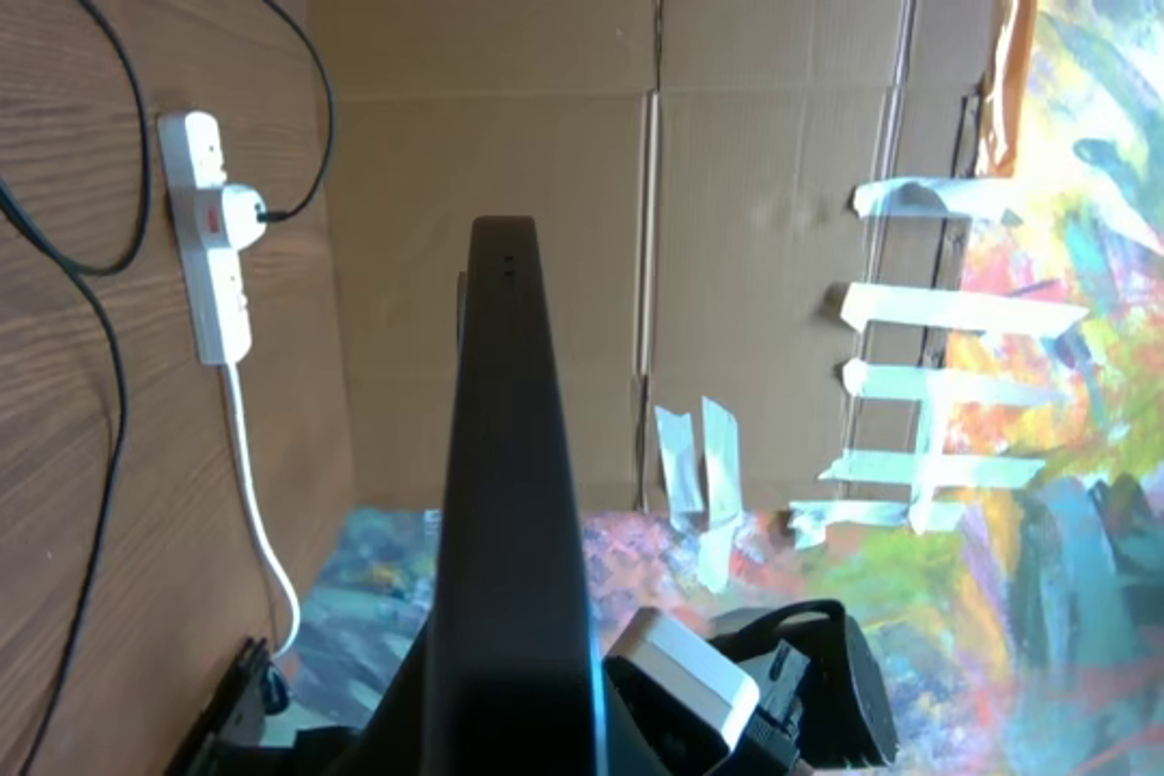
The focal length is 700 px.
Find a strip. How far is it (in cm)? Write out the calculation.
Location: (966, 311)
Edges: (844, 306), (1083, 315)
Span in pixels = √((1083 − 844)² + (315 − 306)²) = 239 px
Physical span ≈ 33.5 cm
Distance from the camera = focal length × physical span / span in pixels = 700 × 33.5 / 239 = 98.1 cm
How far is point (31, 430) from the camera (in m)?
0.405
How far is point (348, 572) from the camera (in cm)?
114.7
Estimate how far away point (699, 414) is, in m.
1.026
